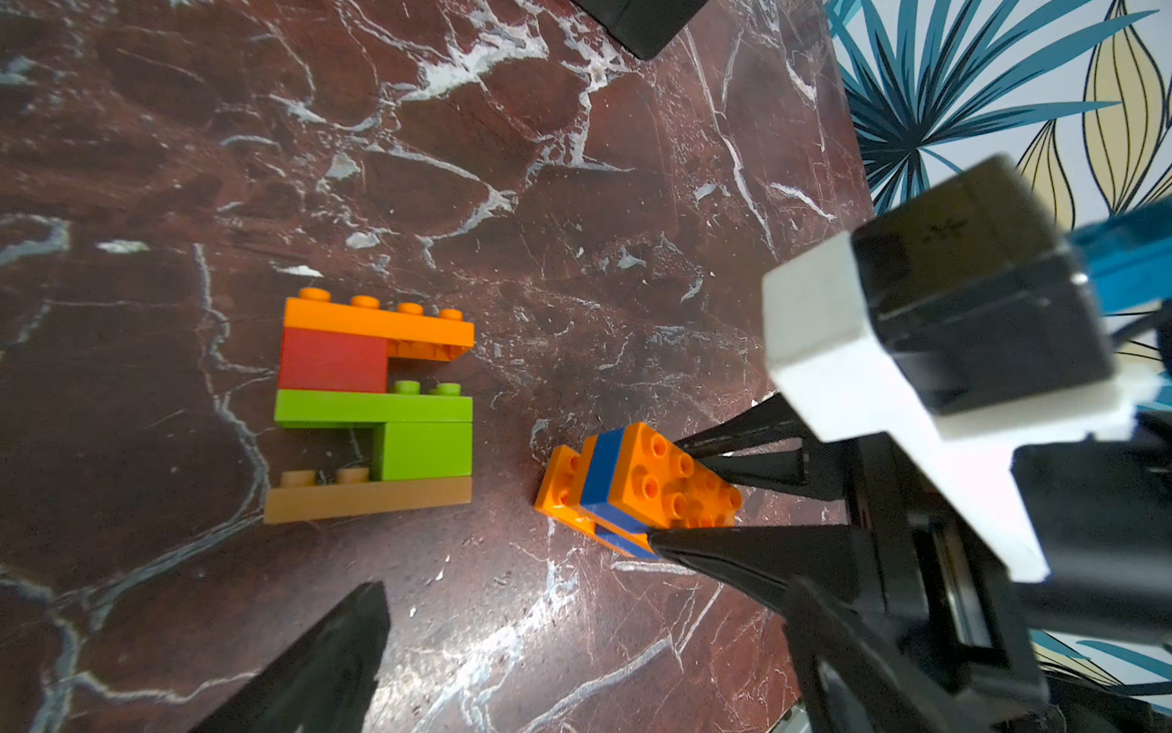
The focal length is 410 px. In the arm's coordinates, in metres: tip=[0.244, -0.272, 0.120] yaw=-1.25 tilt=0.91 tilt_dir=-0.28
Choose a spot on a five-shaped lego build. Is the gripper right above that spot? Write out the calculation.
Five-shaped lego build: pixel (375, 407)
Going straight down, the gripper lands at: (440, 539)
Error right in the image ≈ -0.037 m
Error up in the image ≈ 0.048 m
Image right, in the arm's axes = (cos(yaw), sin(yaw)) = (cos(-1.25), sin(-1.25)) = (0.315, -0.949)
Image up, in the arm's axes = (-sin(yaw), cos(yaw)) = (0.949, 0.315)
Move = error right × image right + error up × image up = -0.037 × (0.315, -0.949) + 0.048 × (0.949, 0.315) = (0.034, 0.050) m
Target = tip + move = (0.244, -0.272) + (0.034, 0.050) = (0.278, -0.222) m
Distance to move = √(0.034² + 0.050²) = 0.060 m
Lined up (within 0.02 m)? 0.060 ≥ 0.02, so no
